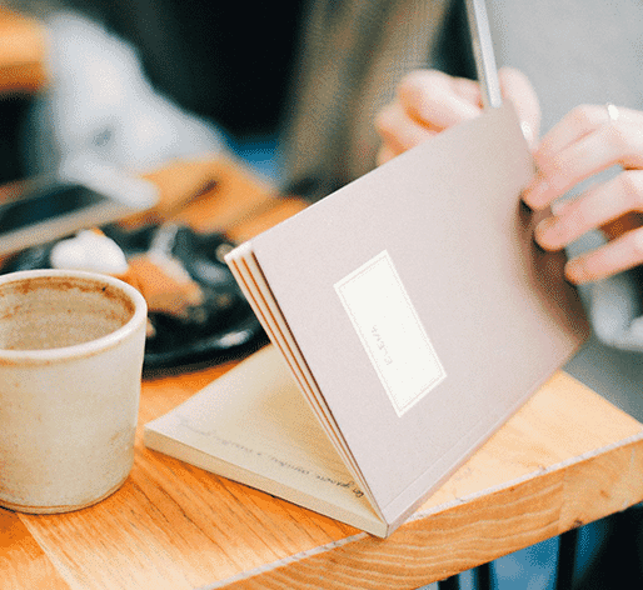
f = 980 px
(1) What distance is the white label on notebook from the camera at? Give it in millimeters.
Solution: 433
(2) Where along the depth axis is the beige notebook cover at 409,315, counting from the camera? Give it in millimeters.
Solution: 445
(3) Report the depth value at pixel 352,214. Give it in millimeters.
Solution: 427
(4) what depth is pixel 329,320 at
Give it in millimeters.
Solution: 406
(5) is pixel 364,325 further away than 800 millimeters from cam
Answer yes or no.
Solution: no
